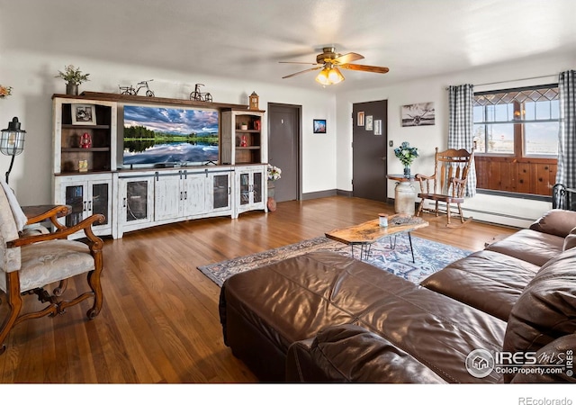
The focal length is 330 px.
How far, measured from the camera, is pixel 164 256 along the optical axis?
3723mm

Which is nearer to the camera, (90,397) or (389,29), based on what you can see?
(90,397)

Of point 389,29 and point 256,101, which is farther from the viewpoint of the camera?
point 256,101

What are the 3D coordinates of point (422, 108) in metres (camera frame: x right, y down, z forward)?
(2.48, -1.74, 6.17)

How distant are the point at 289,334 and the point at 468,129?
5.28m

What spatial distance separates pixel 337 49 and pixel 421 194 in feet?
9.31

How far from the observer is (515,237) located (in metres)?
2.74

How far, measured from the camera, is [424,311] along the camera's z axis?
1.47 metres

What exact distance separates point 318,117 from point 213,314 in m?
5.99

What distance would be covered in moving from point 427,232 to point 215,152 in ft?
12.0

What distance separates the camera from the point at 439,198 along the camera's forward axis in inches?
206

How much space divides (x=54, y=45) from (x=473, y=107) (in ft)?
19.8

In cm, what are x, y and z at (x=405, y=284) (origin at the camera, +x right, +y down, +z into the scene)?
(62, 44, 177)

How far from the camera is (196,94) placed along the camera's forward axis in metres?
5.53

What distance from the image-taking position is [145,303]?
2588 millimetres

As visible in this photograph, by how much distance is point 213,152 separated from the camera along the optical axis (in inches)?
229

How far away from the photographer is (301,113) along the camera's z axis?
727 cm

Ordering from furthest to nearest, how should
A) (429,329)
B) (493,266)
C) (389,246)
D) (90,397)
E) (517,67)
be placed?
(517,67) > (389,246) > (493,266) > (429,329) > (90,397)

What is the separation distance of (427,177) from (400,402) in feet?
18.0

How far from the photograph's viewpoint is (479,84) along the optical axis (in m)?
5.32

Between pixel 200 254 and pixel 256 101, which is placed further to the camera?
pixel 256 101

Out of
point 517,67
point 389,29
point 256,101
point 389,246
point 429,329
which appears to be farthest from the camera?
point 256,101

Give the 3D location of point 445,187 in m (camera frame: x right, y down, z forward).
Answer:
(2.78, -0.26, 5.88)
